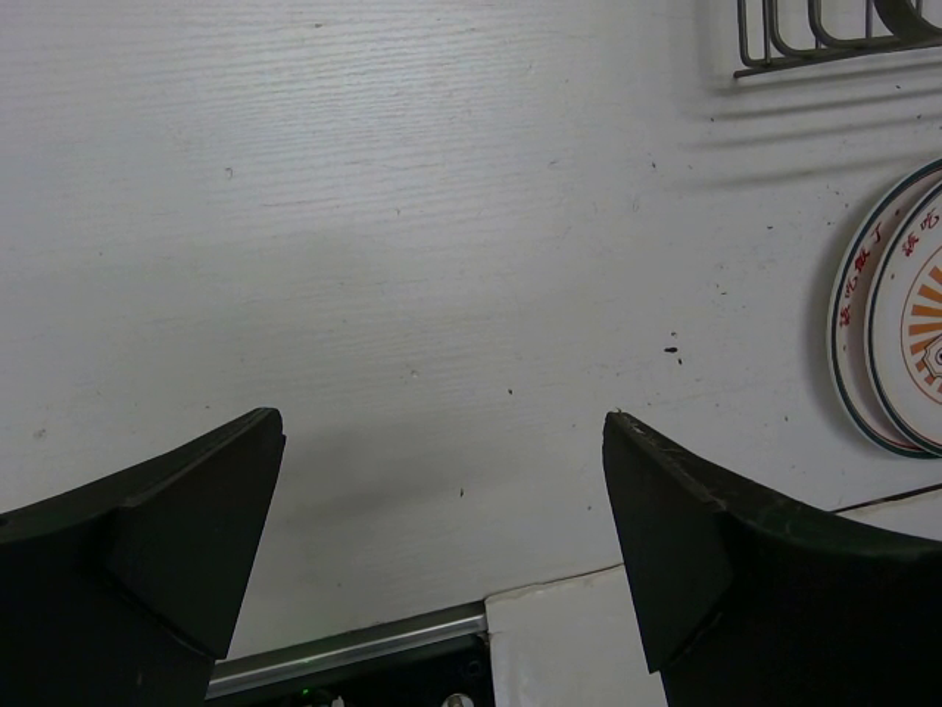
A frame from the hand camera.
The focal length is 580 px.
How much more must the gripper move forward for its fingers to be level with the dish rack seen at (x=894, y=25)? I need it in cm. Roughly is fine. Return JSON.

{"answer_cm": 26}

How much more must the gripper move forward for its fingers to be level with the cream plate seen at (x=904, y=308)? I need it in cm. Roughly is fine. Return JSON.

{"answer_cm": 16}

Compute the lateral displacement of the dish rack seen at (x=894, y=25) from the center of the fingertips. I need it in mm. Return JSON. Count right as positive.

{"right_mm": 238}

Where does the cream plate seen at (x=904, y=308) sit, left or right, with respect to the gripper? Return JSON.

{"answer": "right"}

